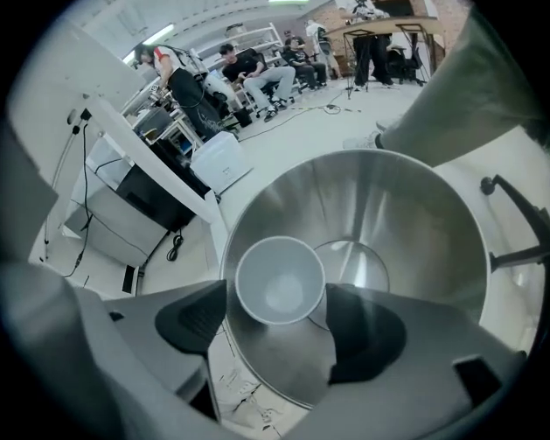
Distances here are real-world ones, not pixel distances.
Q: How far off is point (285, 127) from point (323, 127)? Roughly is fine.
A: 42 cm
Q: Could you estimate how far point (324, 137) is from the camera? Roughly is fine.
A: 75 cm
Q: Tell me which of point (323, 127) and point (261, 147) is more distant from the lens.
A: point (261, 147)
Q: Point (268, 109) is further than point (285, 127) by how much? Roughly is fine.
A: 39 cm
